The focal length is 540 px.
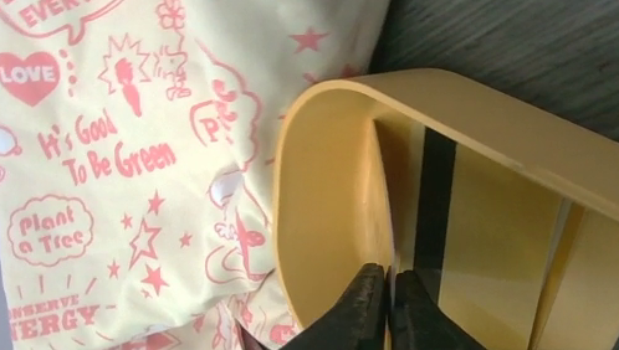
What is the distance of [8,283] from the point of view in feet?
1.087

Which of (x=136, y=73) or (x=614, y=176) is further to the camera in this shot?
(x=136, y=73)

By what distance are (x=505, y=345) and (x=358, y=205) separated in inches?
2.71

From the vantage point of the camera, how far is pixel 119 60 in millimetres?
275

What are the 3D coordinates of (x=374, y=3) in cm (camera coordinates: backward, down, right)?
(-15.4, -4.8, 1.9)

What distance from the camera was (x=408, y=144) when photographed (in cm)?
17.1

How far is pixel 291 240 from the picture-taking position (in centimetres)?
18.0

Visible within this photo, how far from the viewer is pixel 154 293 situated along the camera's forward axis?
11.50 inches

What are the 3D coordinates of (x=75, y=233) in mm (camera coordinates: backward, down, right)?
(-316, 33, -127)

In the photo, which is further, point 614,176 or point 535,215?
point 535,215

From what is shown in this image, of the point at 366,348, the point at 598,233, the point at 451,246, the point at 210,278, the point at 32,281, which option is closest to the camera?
the point at 366,348

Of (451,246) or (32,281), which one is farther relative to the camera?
(32,281)

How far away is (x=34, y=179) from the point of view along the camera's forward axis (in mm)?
316

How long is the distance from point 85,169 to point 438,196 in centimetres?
20.9

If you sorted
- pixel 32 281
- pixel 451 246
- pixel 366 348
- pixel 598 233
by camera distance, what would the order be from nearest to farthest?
pixel 366 348 < pixel 598 233 < pixel 451 246 < pixel 32 281

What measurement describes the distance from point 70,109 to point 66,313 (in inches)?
4.47

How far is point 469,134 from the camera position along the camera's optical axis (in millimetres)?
114

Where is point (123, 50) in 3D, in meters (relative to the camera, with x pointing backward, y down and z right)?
(-0.272, -0.058, -0.085)

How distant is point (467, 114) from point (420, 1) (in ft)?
0.186

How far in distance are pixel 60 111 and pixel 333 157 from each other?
18.5 cm

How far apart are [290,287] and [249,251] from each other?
43 mm

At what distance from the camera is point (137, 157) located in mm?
287

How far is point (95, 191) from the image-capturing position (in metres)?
0.306
